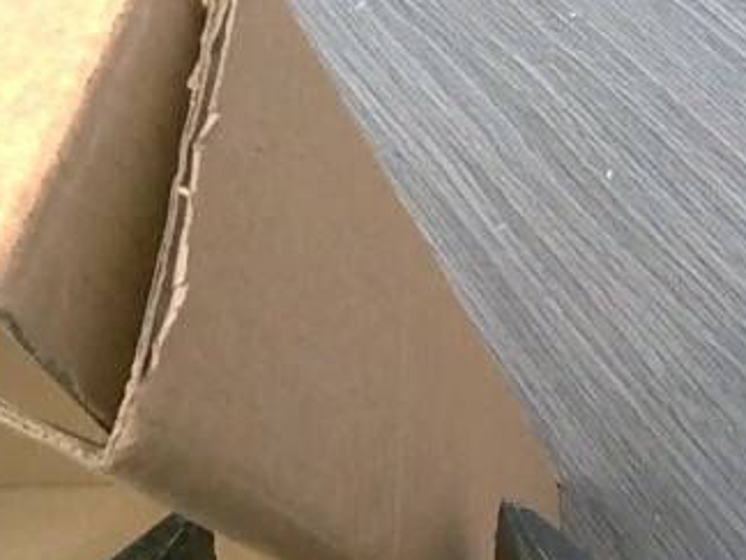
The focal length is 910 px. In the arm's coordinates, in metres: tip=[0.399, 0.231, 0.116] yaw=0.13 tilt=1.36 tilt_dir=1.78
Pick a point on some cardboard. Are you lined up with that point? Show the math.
Cardboard: at (47, 215)
Going straight down, the gripper lands at: (347, 519)
Error right in the picture ≈ 0.007 m, after correcting for the viewing angle (in raw pixels, the point is left of the landing spot)
Error up in the picture ≈ -0.004 m
Picture right, in the arm's axes = (cos(yaw), sin(yaw)) = (cos(0.13), sin(0.13)) = (0.992, 0.130)
Picture up, in the arm's axes = (-sin(yaw), cos(yaw)) = (-0.130, 0.992)
Move = error right × picture right + error up × picture up = 0.007 × (0.992, 0.130) + (-0.004) × (-0.130, 0.992) = (0.007, -0.003) m
Goal = tip + move = (0.399, 0.231) + (0.007, -0.003) = (0.406, 0.228) m
Length of the move = √(0.007² + (-0.003)²) = 0.008 m
Lined up (within 0.02 m)? 0.008 < 0.02, so yes
